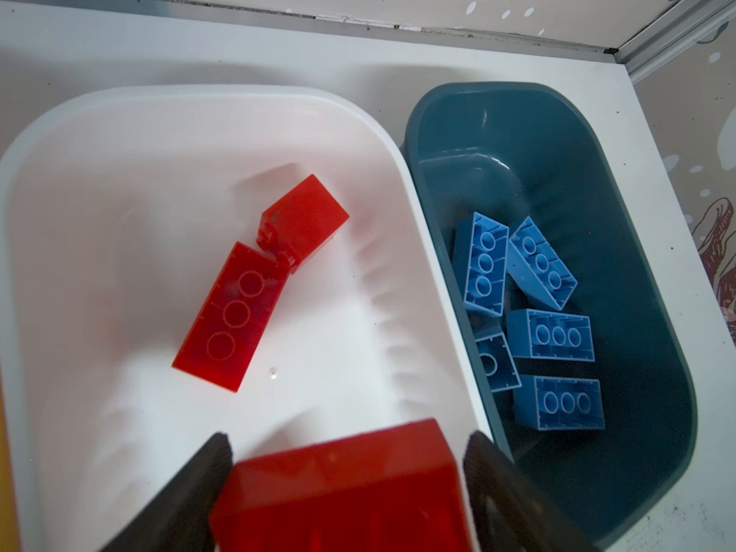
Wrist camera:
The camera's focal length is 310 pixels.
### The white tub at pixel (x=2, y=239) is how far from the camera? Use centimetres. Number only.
9.0

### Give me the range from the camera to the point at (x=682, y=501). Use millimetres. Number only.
294

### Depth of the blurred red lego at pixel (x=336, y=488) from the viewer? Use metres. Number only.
0.074

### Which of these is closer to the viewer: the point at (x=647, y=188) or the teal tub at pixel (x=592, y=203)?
teal tub at pixel (x=592, y=203)

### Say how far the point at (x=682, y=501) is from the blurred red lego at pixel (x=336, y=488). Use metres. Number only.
0.381

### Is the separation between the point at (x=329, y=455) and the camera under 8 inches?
Yes.

